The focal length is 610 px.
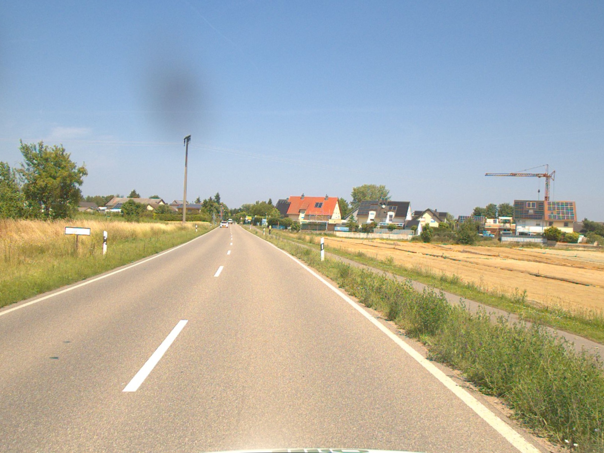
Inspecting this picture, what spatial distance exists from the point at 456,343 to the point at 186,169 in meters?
73.9

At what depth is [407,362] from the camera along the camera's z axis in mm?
6851

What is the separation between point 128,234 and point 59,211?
485 centimetres

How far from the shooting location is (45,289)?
12701 mm

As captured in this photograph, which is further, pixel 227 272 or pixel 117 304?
pixel 227 272

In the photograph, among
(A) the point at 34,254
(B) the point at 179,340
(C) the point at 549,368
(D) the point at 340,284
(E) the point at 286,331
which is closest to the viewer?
(C) the point at 549,368

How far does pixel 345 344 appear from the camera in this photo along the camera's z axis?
796 centimetres

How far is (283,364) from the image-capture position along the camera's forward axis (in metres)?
6.69

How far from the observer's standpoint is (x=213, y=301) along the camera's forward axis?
39.2ft

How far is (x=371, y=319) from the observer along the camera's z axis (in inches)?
393

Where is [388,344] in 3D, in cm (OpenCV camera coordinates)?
(111, 145, 792)

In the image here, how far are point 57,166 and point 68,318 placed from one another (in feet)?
112

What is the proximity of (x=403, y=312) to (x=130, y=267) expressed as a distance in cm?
1232

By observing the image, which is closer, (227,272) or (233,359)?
(233,359)

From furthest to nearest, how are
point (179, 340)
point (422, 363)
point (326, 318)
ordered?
point (326, 318), point (179, 340), point (422, 363)

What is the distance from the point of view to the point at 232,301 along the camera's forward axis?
12.0m

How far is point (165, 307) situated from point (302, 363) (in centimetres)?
485

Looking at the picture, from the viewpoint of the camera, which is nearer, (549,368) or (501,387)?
(549,368)

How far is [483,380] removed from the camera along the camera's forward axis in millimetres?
6109

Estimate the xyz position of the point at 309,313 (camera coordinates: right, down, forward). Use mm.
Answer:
(129, 1434, 10543)

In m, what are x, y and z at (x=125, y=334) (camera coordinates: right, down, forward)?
(-2.43, 1.41, 8.32)

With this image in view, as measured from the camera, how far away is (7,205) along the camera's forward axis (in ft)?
116

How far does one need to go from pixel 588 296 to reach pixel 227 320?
65.4ft
